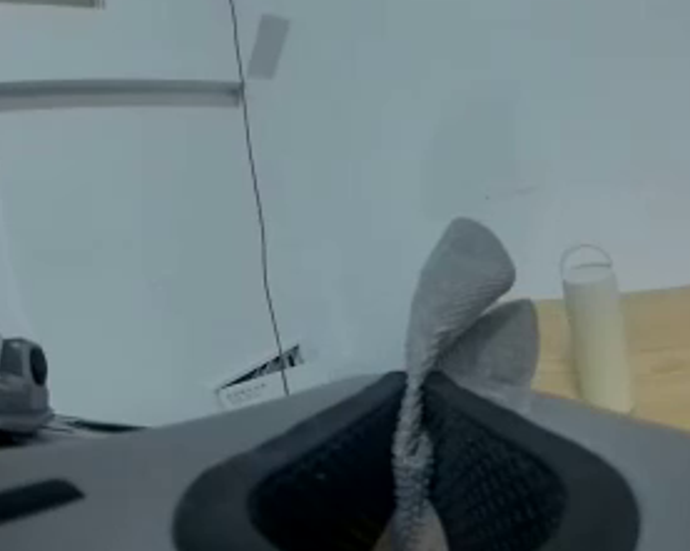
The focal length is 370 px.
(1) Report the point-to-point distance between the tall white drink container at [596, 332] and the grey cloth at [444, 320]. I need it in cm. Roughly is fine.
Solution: 32 cm
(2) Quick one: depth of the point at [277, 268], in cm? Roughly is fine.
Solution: 114 cm
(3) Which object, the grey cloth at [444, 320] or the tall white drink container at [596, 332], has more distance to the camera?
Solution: the tall white drink container
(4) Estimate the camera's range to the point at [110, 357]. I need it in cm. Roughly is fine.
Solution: 82 cm
